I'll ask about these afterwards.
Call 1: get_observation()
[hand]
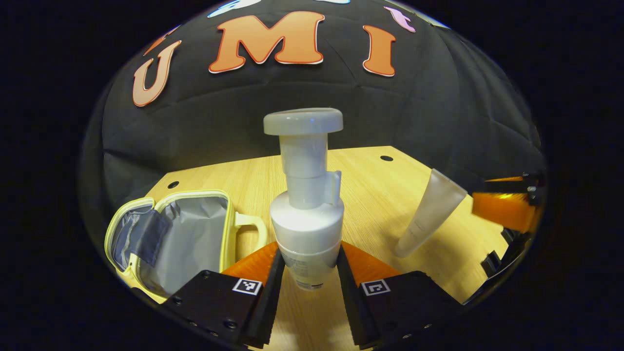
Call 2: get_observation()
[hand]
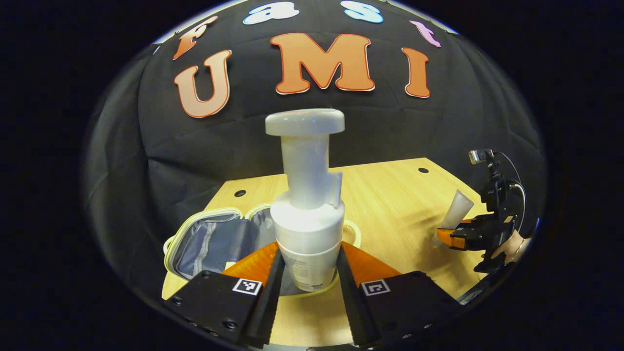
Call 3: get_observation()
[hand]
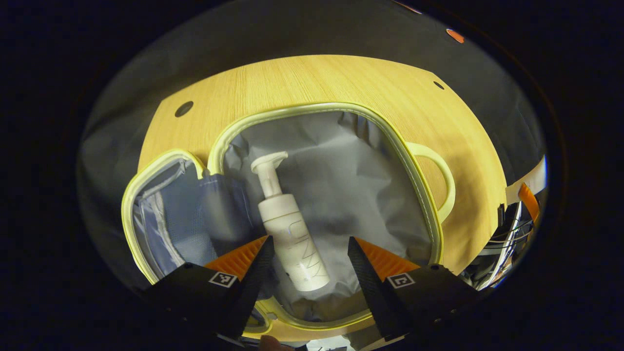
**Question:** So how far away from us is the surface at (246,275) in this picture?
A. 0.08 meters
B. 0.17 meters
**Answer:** A

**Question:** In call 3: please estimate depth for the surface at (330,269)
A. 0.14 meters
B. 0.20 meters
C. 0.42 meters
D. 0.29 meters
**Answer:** B

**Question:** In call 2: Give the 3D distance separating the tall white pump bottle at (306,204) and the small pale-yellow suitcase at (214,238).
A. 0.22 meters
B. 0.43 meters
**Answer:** B

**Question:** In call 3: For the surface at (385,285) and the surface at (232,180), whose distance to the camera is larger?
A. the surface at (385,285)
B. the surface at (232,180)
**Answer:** B

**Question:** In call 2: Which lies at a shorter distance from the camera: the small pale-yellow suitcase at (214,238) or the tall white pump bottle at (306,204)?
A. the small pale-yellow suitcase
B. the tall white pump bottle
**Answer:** B

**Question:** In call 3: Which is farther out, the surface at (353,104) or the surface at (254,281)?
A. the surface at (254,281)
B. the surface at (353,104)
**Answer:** B

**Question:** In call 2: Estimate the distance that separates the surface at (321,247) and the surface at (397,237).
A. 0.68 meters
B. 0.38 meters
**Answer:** B

